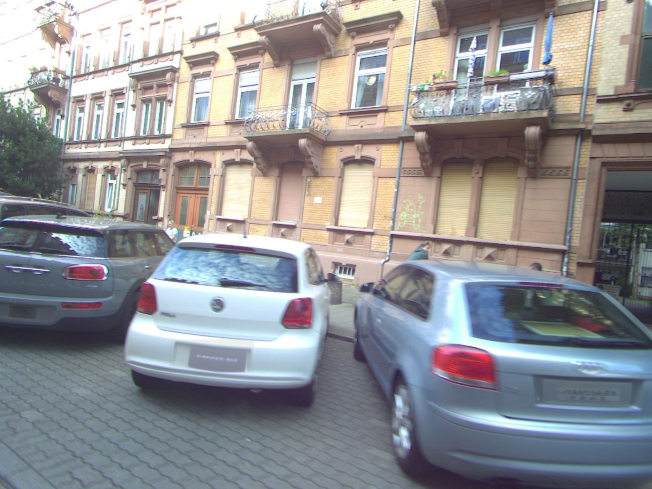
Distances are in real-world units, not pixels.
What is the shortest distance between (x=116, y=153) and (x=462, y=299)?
22.0 meters

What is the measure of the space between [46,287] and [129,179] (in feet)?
56.6

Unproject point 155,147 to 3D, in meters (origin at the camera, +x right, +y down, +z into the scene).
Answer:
(-7.84, -4.31, 18.95)

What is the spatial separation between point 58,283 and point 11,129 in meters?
21.1

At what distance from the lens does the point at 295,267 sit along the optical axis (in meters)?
3.54

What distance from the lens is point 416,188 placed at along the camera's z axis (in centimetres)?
1176

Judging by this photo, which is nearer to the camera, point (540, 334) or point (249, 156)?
point (540, 334)

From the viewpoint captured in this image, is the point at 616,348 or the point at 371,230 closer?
the point at 616,348

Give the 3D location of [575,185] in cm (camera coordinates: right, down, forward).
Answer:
(604, -138, 955)

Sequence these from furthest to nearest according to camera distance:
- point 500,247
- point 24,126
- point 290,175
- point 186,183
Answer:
point 24,126 → point 186,183 → point 290,175 → point 500,247

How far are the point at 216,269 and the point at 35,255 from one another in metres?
2.21

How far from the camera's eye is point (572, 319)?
2729mm

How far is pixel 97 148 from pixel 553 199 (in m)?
21.7

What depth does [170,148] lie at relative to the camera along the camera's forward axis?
18227mm

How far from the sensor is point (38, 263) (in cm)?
437

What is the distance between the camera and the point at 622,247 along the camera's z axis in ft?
104

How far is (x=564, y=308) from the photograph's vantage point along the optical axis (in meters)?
2.87

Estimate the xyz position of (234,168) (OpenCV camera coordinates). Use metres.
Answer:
(-3.65, -2.93, 16.43)

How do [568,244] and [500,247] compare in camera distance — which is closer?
[568,244]

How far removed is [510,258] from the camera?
1022 cm

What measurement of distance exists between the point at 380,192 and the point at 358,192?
90 cm

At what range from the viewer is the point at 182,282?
3208mm

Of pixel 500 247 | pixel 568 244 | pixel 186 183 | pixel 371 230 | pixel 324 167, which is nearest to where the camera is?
pixel 568 244
